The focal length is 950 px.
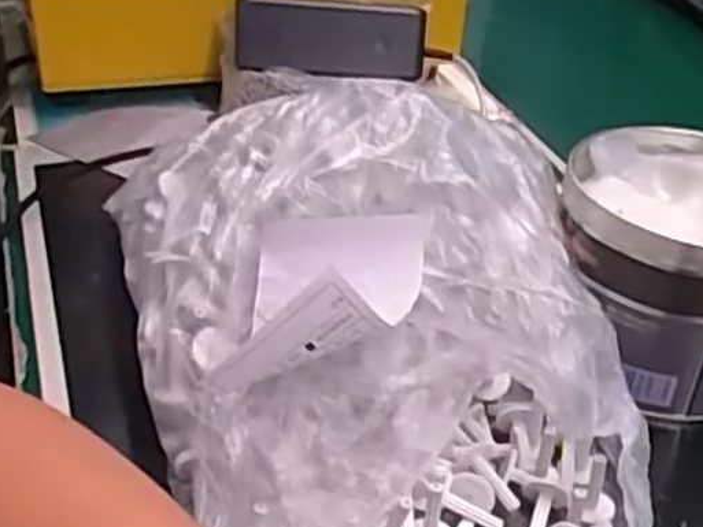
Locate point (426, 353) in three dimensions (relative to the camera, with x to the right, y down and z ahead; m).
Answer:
(0.033, 0.040, 0.418)

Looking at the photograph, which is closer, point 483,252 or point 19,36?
point 483,252

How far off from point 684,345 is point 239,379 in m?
0.21

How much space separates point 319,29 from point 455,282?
0.32 m

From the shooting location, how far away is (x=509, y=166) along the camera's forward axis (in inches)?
18.49

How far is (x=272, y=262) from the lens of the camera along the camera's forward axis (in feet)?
1.40

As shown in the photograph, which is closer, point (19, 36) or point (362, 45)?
point (362, 45)

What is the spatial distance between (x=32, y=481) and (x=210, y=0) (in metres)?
0.47

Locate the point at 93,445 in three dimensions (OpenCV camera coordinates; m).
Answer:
(-0.082, 0.059, 0.308)

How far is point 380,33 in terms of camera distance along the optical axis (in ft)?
2.19

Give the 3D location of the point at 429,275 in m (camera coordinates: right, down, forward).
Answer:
(0.034, 0.005, 0.407)

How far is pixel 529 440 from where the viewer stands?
1.436 ft

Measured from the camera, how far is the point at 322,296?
0.36 m

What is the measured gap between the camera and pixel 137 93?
0.74 meters

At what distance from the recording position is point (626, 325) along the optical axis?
44.7 cm

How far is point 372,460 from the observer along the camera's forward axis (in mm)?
379

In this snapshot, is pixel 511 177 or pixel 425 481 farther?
pixel 511 177

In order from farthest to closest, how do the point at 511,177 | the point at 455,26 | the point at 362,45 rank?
the point at 455,26 → the point at 362,45 → the point at 511,177

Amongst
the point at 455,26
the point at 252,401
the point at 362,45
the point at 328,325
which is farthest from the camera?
the point at 455,26

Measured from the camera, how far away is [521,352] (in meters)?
0.38

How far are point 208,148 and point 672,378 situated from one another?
0.26m

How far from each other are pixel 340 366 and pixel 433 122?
5.04 inches

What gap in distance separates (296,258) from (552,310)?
0.12m
